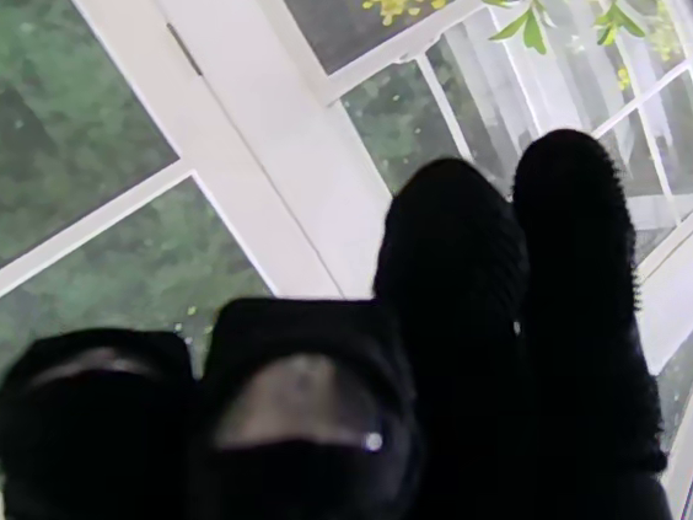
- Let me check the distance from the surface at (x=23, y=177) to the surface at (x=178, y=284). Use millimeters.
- About 115mm
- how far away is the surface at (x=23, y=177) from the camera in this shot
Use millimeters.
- About 419mm
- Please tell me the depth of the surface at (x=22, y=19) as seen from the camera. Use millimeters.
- About 419mm
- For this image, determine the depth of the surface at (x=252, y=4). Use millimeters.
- About 492mm
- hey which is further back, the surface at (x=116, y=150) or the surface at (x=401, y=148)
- The surface at (x=401, y=148)
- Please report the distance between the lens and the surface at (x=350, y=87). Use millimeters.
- About 537mm
